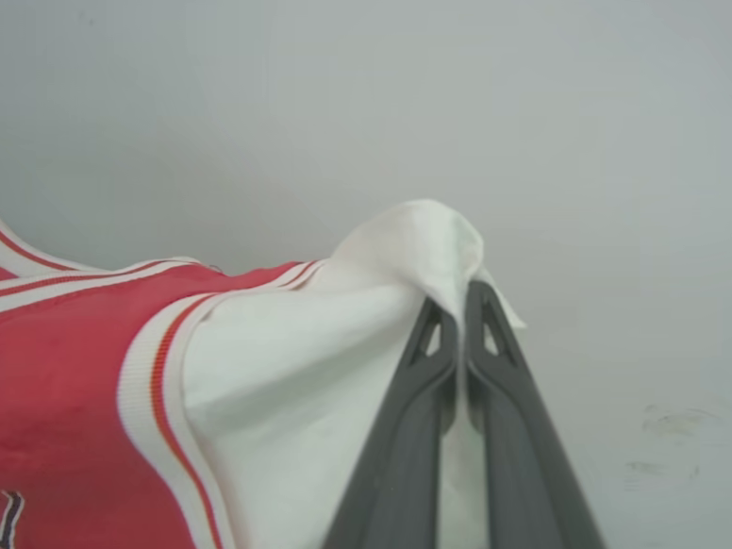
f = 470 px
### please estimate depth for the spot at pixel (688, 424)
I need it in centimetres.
47.9 cm

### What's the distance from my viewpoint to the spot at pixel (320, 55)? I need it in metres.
0.414 m

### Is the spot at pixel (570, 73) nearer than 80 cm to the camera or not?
yes

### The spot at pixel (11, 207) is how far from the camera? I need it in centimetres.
66.5 cm

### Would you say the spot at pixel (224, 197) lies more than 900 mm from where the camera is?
no

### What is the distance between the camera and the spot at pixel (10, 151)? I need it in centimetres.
61.1 cm

